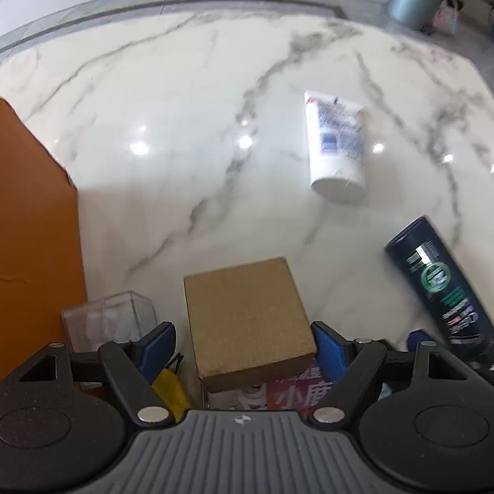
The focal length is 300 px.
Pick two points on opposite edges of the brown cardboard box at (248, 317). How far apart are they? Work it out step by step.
True size ≈ 5.7 cm
Edges: (238, 265), (261, 383)
Size in the image = √((261 − 238)² + (383 − 265)²) = 120 px
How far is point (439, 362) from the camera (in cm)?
7.5
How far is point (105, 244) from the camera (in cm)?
20.0
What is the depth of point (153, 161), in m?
0.22
